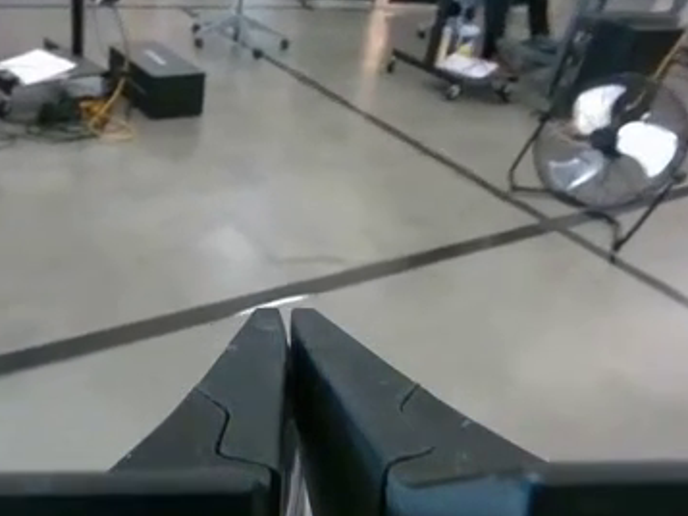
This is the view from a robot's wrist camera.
Q1. Find the difference in distance from the camera, the spot at (x=681, y=247) versus the spot at (x=475, y=282).
A1. 0.50 m

Q2. So how far away from us is the spot at (x=671, y=108) in this picture?
A2. 2.51 m

Q3. The spot at (x=490, y=414) — depth?
A3. 1.63 m

